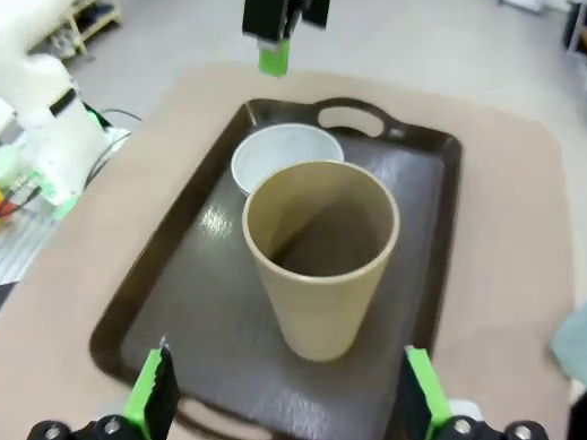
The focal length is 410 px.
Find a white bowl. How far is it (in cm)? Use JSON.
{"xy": [273, 148], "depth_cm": 43.5}
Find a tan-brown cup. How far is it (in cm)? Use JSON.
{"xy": [320, 222], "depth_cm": 29.2}
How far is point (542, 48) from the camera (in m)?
2.226
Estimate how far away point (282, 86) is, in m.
0.589
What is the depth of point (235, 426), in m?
0.312
